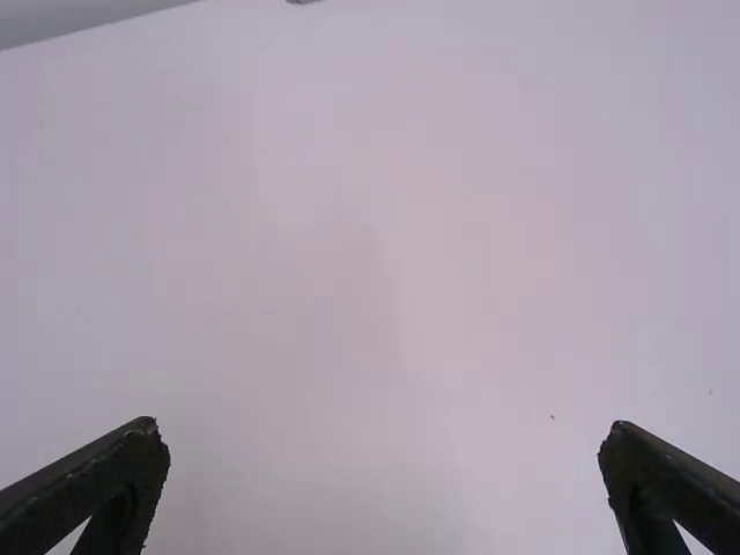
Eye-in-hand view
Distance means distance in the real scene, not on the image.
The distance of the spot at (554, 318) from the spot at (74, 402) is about 205 mm.
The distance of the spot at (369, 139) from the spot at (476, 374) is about 138 mm.
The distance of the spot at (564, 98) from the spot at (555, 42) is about 54 mm.
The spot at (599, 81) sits 285 mm from the camera.
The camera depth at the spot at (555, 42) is 300 mm.
